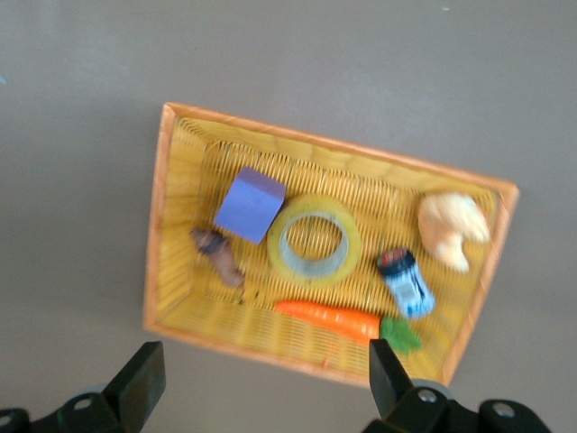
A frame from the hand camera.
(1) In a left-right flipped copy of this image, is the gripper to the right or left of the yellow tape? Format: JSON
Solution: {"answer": "right"}
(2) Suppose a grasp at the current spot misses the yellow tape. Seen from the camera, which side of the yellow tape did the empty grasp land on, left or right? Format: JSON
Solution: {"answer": "left"}
